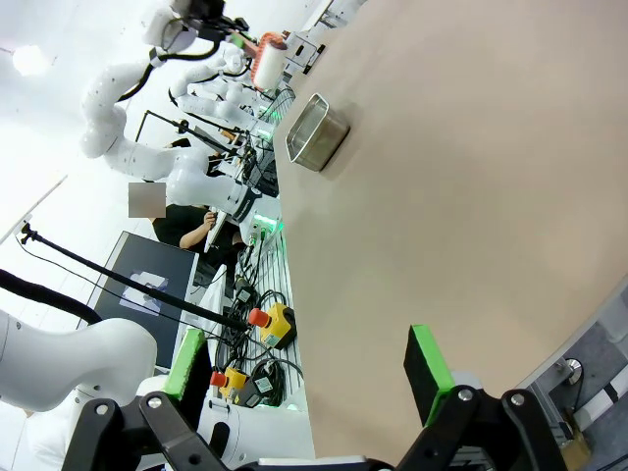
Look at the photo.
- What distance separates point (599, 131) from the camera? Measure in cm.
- Approximately 19.5cm
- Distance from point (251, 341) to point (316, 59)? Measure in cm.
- Approximately 208.8cm
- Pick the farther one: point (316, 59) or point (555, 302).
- Point (316, 59)
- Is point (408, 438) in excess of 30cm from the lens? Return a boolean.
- False
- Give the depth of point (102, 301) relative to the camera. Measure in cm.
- Approximately 108.9cm
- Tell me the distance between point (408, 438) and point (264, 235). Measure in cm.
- Approximately 99.9cm
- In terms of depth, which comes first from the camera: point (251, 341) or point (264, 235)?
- Point (251, 341)
